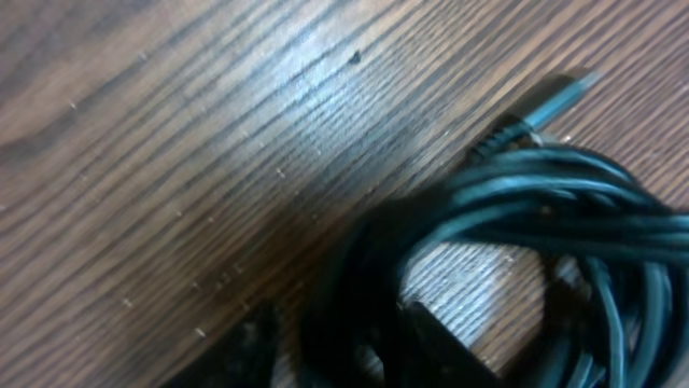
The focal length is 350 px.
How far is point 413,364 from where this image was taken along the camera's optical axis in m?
0.08

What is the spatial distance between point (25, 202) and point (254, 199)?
0.07m

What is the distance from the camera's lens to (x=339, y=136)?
4.14 inches

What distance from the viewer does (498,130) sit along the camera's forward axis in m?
0.11

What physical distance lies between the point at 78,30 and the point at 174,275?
75 mm

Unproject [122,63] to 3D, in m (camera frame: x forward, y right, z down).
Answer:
(0.099, -0.064, -0.038)

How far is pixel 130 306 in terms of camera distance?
0.337ft

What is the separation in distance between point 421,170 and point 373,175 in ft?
0.05

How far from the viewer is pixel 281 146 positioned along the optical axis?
0.341ft

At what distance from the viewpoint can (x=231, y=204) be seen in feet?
0.34

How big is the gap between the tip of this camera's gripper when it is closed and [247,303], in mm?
31

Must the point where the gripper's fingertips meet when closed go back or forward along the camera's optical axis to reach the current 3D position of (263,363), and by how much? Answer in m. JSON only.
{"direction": "back", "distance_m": 0.019}

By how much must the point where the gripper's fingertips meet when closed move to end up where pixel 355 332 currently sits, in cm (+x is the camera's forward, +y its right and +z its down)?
(0.8, 0.4, 0.7)

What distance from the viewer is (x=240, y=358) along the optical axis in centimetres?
6.3

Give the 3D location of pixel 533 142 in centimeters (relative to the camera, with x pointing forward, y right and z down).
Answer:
(10.8, 5.8, -1.6)

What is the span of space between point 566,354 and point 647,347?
23 millimetres

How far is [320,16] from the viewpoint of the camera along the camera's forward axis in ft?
0.34

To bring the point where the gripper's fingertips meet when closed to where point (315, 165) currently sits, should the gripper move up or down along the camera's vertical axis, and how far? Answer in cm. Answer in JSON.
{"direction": "up", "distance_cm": 4.2}

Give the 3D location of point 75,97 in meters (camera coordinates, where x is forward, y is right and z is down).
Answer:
(0.099, -0.077, -0.028)

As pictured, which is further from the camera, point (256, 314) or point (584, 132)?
point (584, 132)

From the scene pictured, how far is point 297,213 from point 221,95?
4.1cm

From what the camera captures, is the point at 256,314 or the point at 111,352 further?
the point at 111,352

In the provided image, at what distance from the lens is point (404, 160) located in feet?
0.35

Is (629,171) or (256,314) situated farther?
(629,171)
